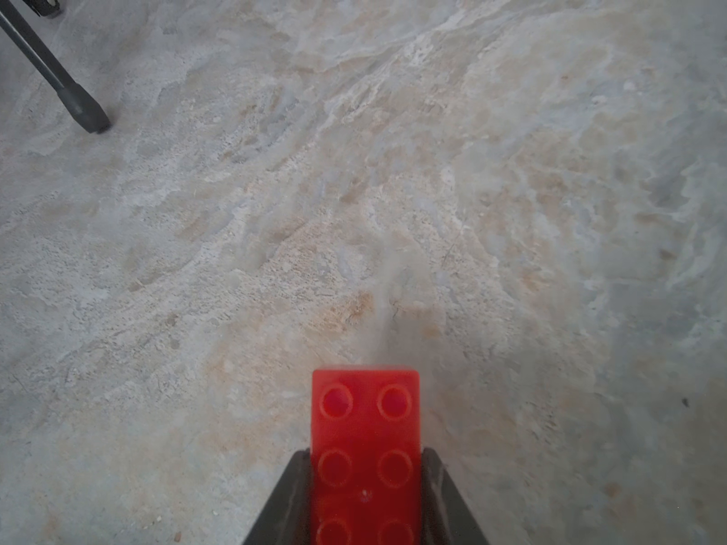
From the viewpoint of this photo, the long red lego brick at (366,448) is 83mm away.
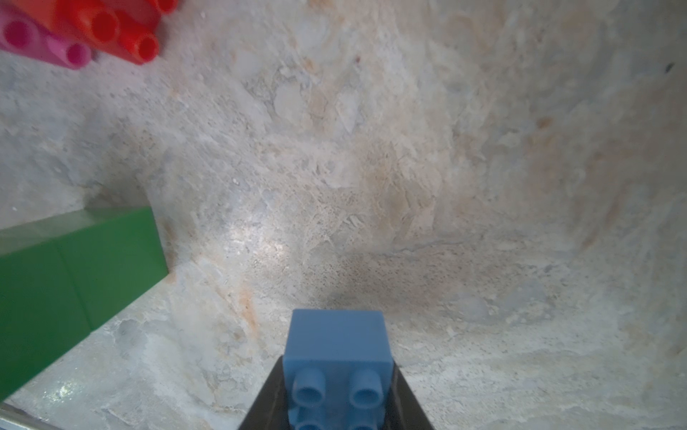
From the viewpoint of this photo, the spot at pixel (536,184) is 100mm away.
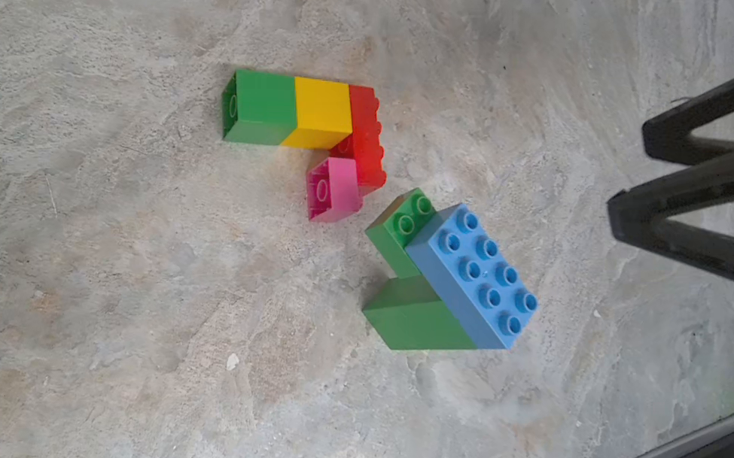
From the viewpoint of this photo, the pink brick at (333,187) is 307mm away.
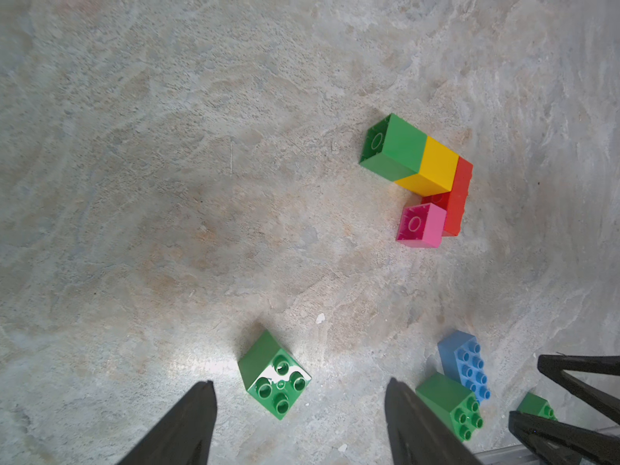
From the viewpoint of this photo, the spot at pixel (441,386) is 238mm away.
